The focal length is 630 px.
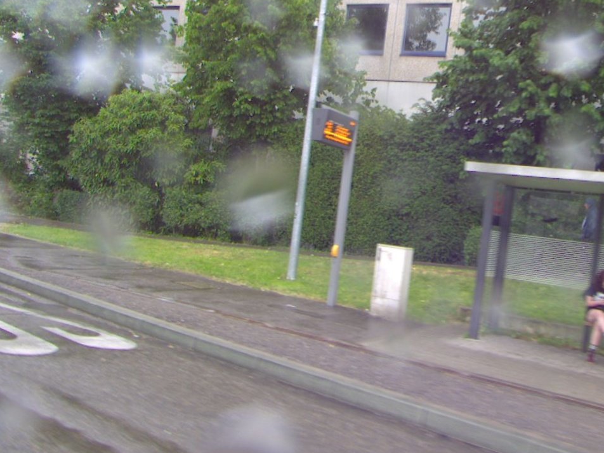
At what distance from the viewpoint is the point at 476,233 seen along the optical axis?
15488 millimetres

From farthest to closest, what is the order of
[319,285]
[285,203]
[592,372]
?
1. [285,203]
2. [319,285]
3. [592,372]

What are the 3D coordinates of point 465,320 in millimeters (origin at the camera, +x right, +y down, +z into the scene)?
(2826, 1574, 10526)

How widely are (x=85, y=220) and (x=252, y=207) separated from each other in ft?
23.9

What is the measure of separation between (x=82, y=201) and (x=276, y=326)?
54.3 ft

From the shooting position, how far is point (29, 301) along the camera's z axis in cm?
935

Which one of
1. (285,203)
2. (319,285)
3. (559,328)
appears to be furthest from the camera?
(285,203)

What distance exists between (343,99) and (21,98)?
1152 cm

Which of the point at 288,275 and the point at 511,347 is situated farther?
the point at 288,275

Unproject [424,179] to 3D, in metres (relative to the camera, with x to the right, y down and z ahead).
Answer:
(3.33, -1.23, 16.69)

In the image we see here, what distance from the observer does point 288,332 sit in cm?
839

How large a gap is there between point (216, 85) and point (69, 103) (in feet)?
23.7

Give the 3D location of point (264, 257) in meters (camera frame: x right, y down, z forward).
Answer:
(-0.82, 0.71, 15.05)

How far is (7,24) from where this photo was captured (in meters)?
23.1

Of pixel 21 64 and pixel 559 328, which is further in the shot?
pixel 21 64

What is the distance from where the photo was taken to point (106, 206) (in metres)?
22.5

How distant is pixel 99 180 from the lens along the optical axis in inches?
883

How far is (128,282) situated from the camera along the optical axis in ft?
37.3

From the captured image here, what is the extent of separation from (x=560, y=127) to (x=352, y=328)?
27.7 ft

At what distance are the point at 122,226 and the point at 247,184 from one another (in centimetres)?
443

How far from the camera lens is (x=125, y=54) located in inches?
941

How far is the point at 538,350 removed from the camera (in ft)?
28.9

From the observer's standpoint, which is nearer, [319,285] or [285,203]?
[319,285]
